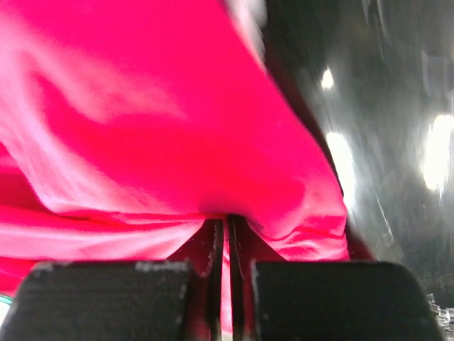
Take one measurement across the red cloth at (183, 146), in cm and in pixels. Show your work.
True size ~ 13.0 cm
Edges: (5, 146), (318, 146)
Size in pixels = 318 - 5 = 313 px
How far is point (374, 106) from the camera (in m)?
0.091
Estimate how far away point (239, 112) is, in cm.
9.7
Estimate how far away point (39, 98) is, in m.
0.099
